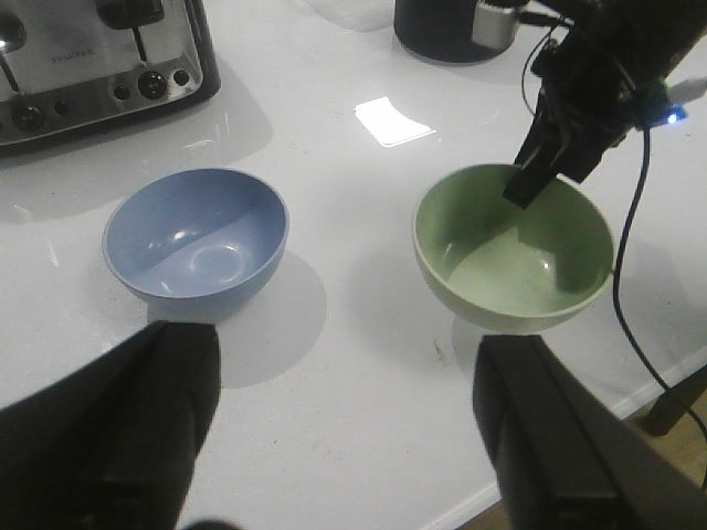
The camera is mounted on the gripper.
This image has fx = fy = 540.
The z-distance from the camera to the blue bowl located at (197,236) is 44.9 cm.
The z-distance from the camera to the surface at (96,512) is 7.3 cm.
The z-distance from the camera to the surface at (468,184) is 41.1 cm.
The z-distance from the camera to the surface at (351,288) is 42.9 cm.
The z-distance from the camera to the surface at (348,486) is 32.9 cm.
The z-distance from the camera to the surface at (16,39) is 45.4 cm.
